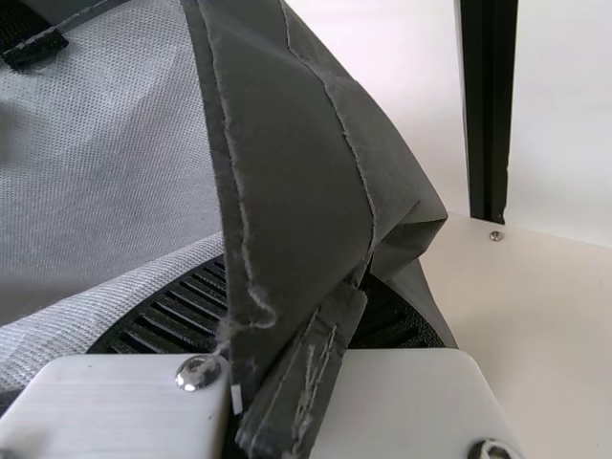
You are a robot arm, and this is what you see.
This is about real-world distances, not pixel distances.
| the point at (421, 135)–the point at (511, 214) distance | 14 cm. |
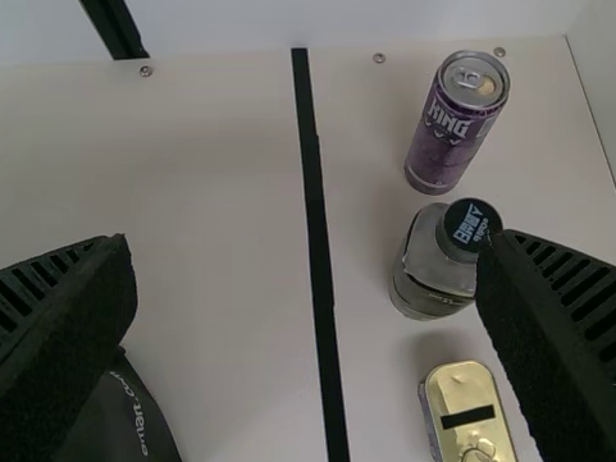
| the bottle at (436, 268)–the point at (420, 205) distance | 16 cm. |
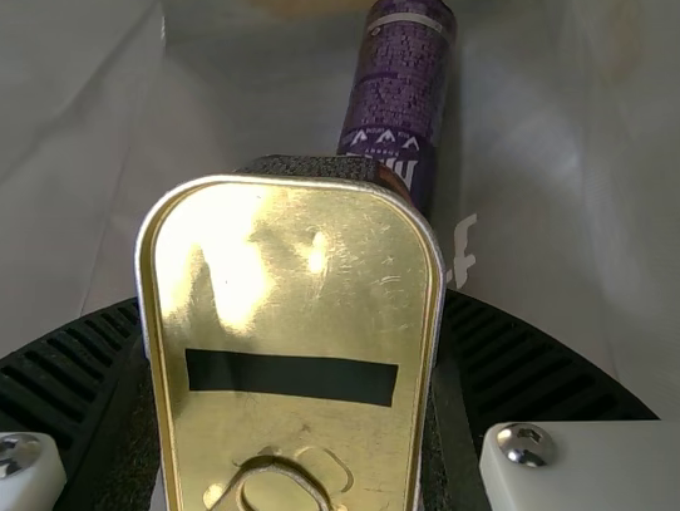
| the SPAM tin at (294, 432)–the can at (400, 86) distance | 20 cm. |
